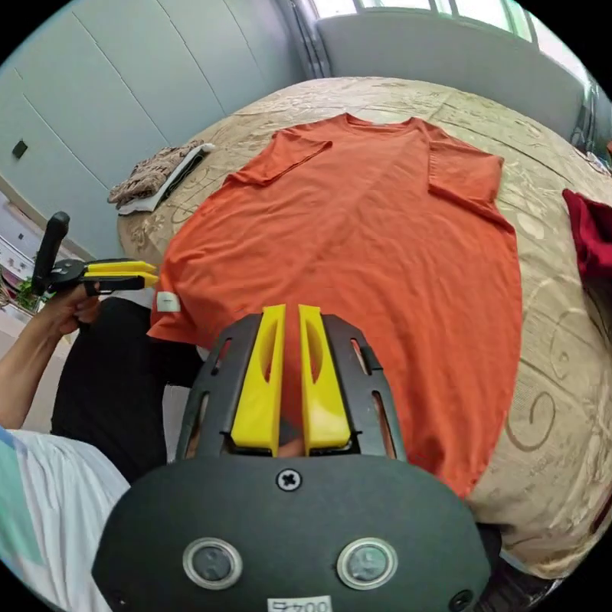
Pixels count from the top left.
Looking at this photo, what's the depth of the surface at (214, 183), in mm?
Answer:
It's 578 millimetres away.
Estimate the distance from the camera to the surface at (314, 129). [mm]
Answer:
It's about 601 millimetres away.
Is distance camera to the surface at (182, 142) smaller than 3000 millimetres? True or false?
Answer:
true
Which has the larger distance to the camera, the surface at (397, 479) or the surface at (424, 301)?
Answer:
That's the surface at (424, 301).
I'm trying to tell which is farther from the camera, the surface at (390, 135) or the surface at (391, 489).
Answer:
It would be the surface at (390, 135).
